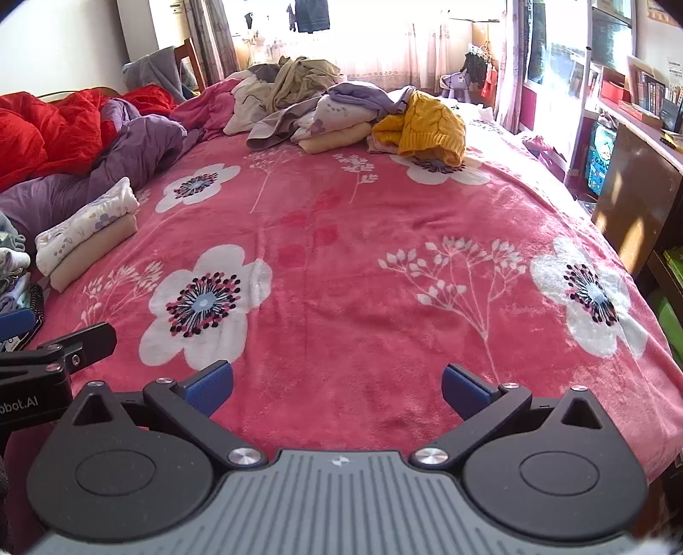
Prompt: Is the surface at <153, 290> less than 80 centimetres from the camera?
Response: yes

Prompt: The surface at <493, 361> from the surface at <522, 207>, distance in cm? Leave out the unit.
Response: 34.9

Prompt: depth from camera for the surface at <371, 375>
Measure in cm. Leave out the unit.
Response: 33.4

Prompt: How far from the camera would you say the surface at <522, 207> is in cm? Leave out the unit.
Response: 51.1

